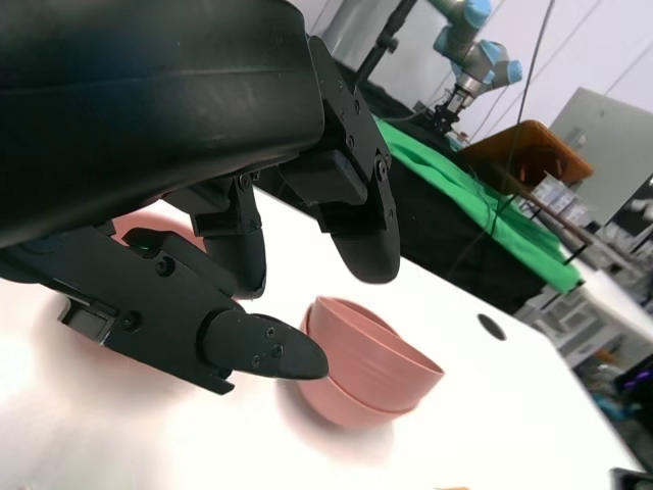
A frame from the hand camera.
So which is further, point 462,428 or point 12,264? point 462,428
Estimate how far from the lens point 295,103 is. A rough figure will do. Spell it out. eighty-six millimetres
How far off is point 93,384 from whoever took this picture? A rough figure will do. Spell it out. two hundred forty-four millimetres
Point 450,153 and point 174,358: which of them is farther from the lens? point 450,153
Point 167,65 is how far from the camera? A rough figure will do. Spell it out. sixty-three millimetres
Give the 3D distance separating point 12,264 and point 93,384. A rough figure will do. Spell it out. two hundred thirteen millimetres
